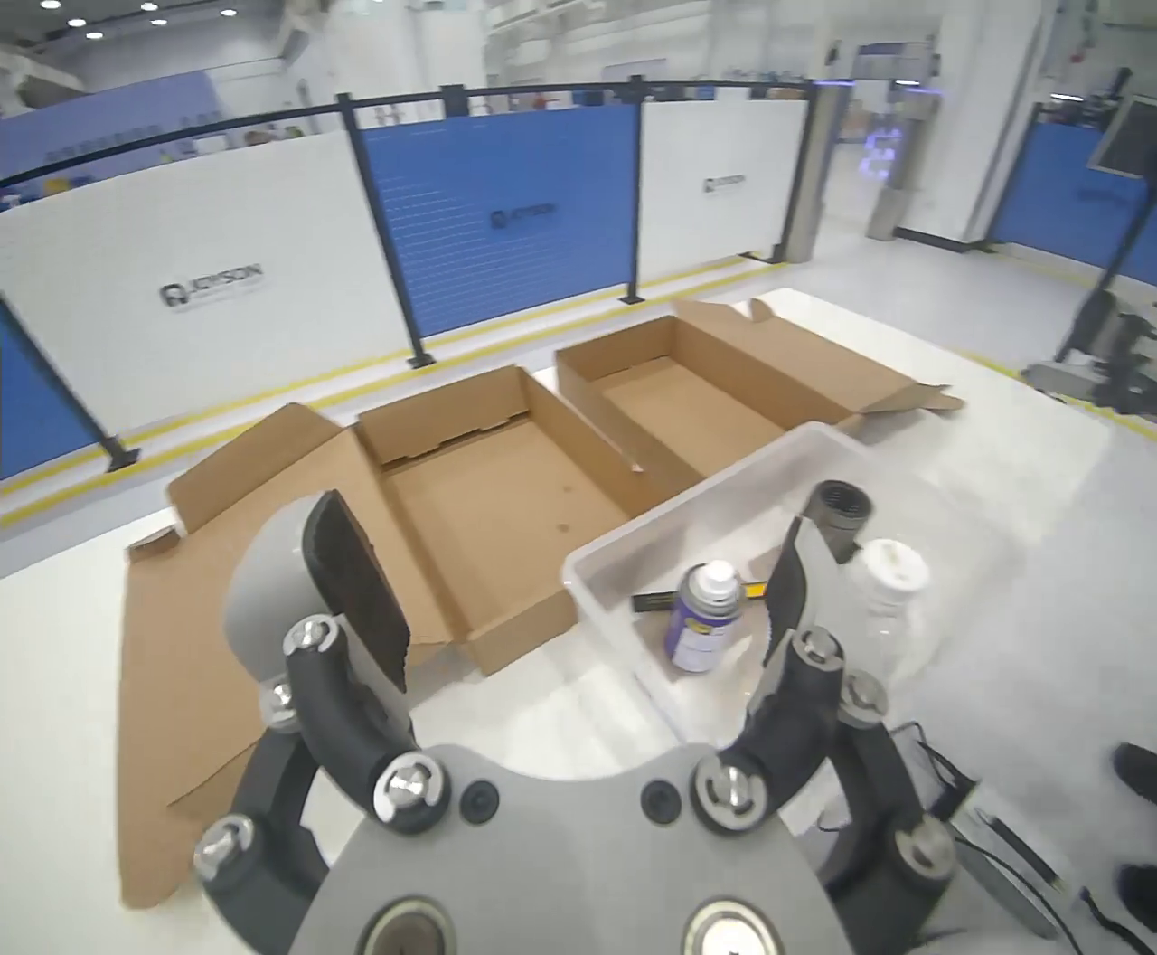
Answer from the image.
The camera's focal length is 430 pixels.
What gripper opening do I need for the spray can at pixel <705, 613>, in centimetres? 4.2 cm
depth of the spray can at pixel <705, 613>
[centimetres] 27.6 cm
